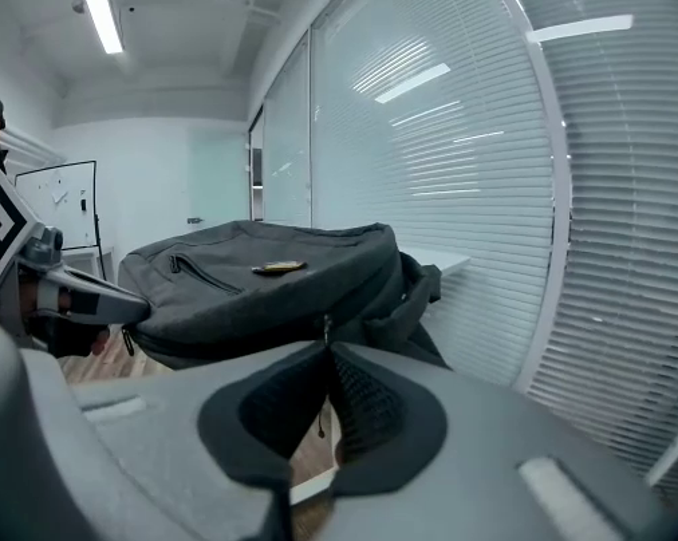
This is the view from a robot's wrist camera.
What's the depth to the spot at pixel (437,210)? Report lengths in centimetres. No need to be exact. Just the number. 57
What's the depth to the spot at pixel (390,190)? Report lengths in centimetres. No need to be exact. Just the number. 69
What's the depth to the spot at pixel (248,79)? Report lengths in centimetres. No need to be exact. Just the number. 217
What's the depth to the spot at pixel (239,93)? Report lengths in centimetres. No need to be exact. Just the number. 218
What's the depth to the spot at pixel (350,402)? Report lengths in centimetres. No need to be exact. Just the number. 9
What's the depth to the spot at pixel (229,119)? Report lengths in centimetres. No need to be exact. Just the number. 226
